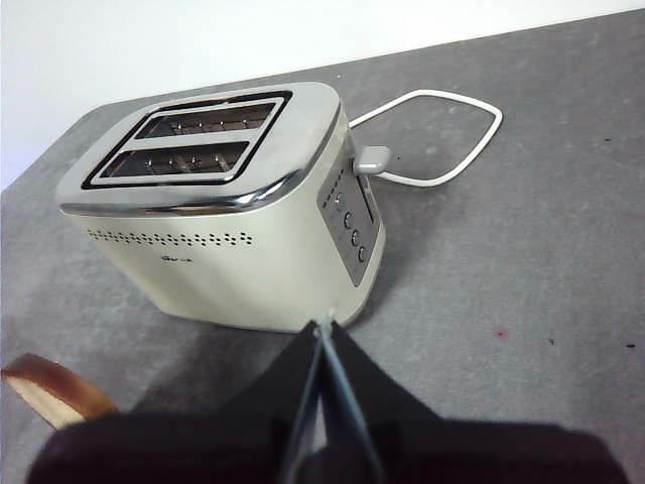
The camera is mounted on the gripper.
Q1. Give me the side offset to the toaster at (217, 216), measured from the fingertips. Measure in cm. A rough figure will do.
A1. left: 8 centimeters

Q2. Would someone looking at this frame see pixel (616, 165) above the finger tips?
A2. yes

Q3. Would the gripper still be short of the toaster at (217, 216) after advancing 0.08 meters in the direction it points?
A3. yes

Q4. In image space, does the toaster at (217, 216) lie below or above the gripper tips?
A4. above

